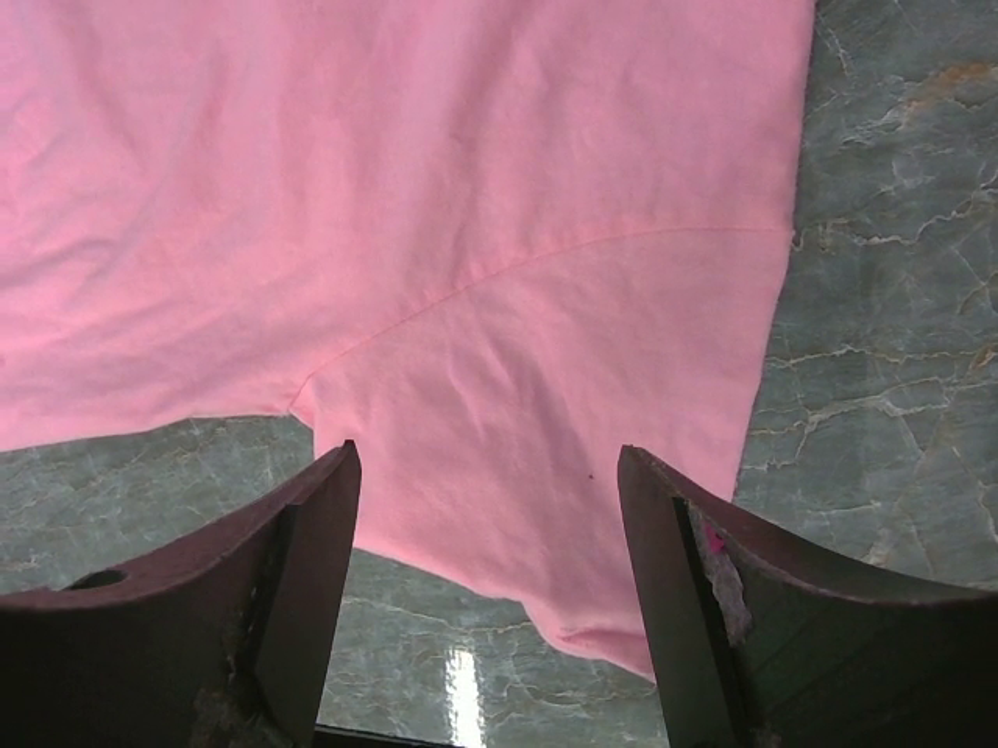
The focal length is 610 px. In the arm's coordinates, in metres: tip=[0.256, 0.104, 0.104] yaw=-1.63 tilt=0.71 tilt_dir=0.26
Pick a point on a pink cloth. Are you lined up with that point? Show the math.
Pink cloth: at (476, 237)
Where the gripper would land if it went straight down: (551, 383)
Gap right in the picture ≈ -0.028 m
Gap up in the picture ≈ 0.055 m
Picture right, in the arm's axes = (cos(yaw), sin(yaw)) = (cos(-1.63), sin(-1.63)) = (-0.059, -0.998)
Picture up, in the arm's axes = (-sin(yaw), cos(yaw)) = (0.998, -0.059)
Move = gap right * picture right + gap up * picture up = -0.028 * (-0.059, -0.998) + 0.055 * (0.998, -0.059) = (0.057, 0.025) m
Target = tip + move = (0.256, 0.104) + (0.057, 0.025) = (0.313, 0.129) m
Distance to move = sqrt(0.057^2 + 0.025^2) = 0.062 m
Lined up (within 0.02 m)? 0.062 >= 0.02, so no
